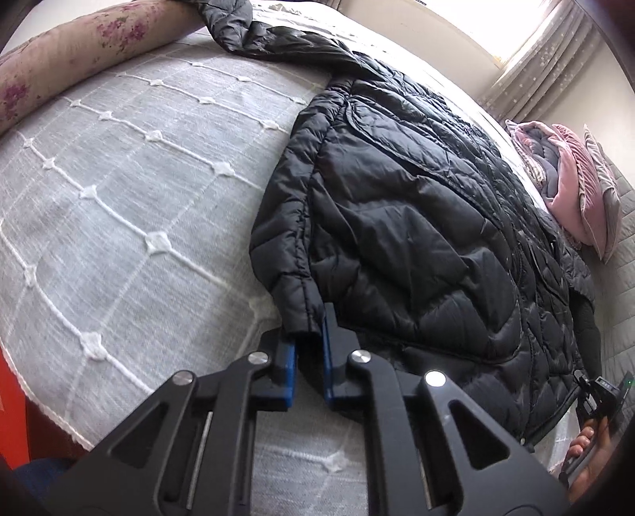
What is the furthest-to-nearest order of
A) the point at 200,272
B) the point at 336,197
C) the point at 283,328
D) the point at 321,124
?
the point at 321,124 > the point at 336,197 > the point at 200,272 > the point at 283,328

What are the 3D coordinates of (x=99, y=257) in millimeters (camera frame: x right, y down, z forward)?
(-115, 3, 98)

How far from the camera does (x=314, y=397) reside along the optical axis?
0.111 m

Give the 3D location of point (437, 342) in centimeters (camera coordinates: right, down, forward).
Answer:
(7.4, 5.1, 11.7)

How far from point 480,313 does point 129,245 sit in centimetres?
21.7

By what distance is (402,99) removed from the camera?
26.9cm

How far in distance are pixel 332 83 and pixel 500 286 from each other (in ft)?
0.979

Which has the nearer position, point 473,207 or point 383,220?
point 383,220

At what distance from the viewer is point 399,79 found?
370 mm

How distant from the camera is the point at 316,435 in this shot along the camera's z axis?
0.100 m

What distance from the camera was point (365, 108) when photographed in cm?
22.7

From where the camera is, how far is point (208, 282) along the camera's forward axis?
0.387 feet

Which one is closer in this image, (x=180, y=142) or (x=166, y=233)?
(x=166, y=233)

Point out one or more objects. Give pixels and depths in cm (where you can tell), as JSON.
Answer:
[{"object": "grey bedspread", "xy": [118, 190], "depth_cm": 11.7}, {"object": "floral bolster", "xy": [79, 52]}, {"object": "black puffer jacket", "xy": [416, 222], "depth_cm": 14.0}]

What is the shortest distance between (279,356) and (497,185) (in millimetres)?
388

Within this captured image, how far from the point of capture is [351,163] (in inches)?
6.22

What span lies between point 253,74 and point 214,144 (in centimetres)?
15.7

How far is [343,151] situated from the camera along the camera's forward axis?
6.58 inches
